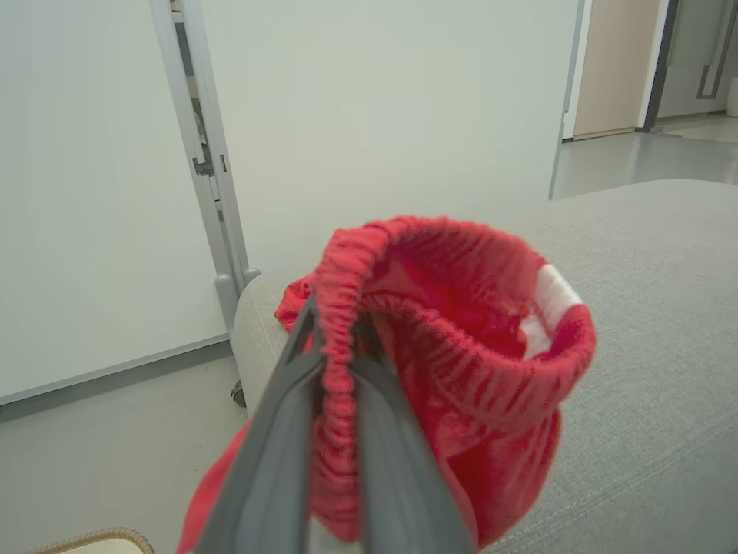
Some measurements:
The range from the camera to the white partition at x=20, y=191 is 626 mm.
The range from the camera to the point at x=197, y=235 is 803 mm.
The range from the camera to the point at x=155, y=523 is 570 mm.
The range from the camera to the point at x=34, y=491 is 605 mm.
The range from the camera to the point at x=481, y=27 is 933 mm.
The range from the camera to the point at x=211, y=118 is 739 mm.
